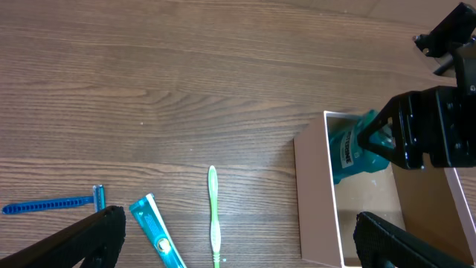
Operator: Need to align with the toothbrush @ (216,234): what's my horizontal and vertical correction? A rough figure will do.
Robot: left by 3 cm and down by 19 cm
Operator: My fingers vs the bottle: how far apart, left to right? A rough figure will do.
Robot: right by 14 cm
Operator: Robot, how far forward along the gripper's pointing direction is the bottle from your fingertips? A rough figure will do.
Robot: 18 cm
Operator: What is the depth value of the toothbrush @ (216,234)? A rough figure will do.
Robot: 32 cm
